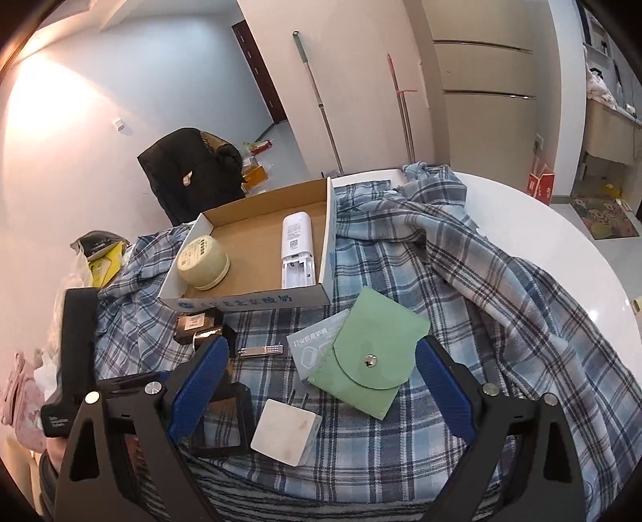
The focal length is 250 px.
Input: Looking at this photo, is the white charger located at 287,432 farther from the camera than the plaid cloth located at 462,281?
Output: no
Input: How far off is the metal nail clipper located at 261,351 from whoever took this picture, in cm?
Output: Close to 23.7 centimeters.
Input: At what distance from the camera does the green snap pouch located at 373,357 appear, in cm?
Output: It's roughly 18.3 centimeters from the lens.
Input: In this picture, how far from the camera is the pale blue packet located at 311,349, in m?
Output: Depth: 0.204 meters.
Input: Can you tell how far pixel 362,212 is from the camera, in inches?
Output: 12.0 inches or so.
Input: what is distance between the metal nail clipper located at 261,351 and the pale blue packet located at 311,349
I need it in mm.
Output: That's roughly 64 millimeters.
